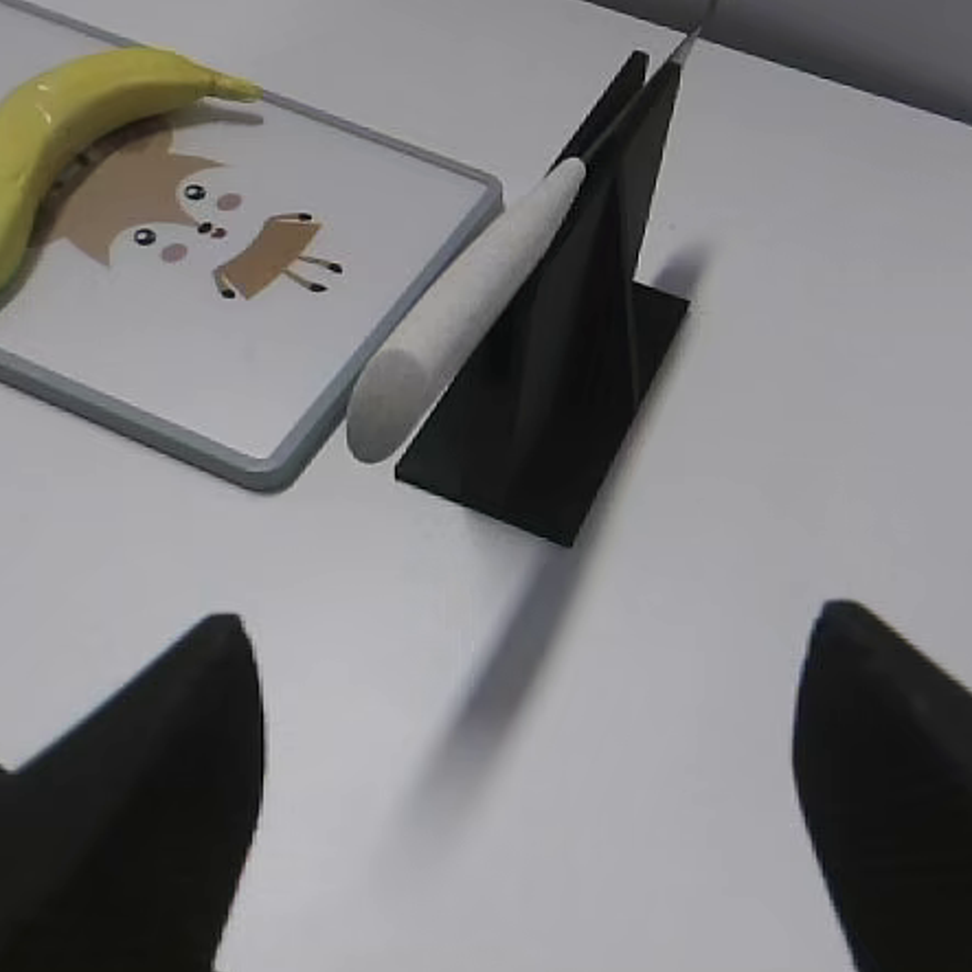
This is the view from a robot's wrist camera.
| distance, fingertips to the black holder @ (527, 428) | 28 centimetres |
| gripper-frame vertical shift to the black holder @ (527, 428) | 8 centimetres down |
